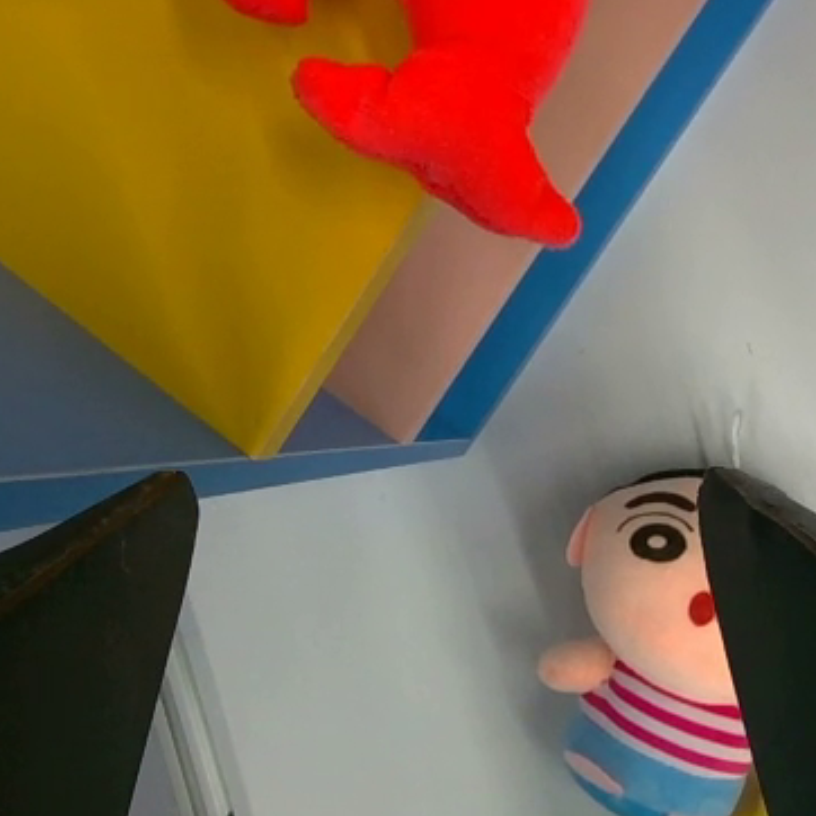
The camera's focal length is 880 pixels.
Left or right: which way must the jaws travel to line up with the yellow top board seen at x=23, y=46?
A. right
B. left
B. left

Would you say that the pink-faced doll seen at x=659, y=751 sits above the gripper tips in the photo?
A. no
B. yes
A. no

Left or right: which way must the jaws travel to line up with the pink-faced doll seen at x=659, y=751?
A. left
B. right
B. right

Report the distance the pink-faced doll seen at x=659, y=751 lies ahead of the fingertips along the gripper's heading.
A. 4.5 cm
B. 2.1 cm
A. 4.5 cm

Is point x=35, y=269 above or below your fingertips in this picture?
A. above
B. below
A. above

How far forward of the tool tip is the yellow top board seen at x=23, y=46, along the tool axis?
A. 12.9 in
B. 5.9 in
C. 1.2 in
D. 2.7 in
B. 5.9 in

